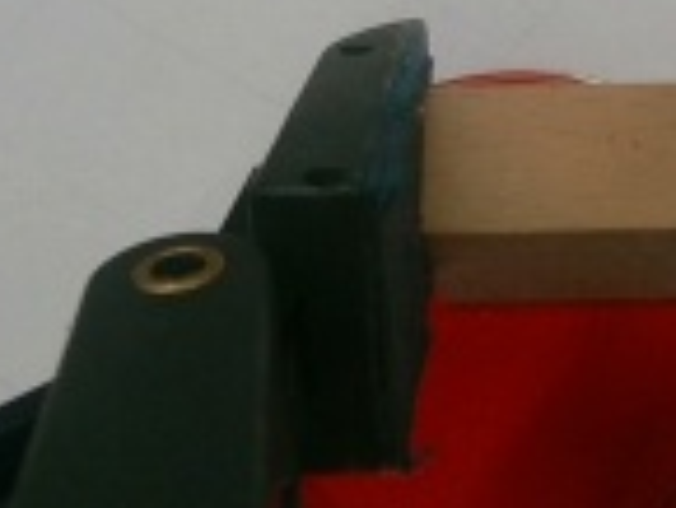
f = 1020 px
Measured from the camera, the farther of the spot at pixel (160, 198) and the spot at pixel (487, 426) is the spot at pixel (160, 198).
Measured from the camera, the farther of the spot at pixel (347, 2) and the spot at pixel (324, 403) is the spot at pixel (347, 2).
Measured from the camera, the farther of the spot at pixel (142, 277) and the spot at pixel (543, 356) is the spot at pixel (543, 356).
